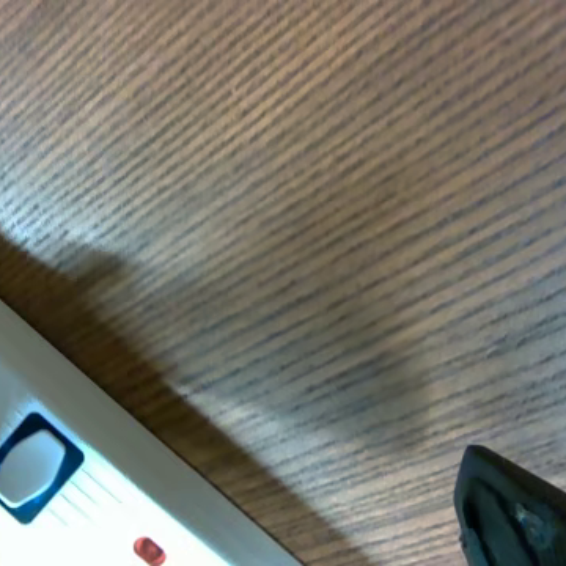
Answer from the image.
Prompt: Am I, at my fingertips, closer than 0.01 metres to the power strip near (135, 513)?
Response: no

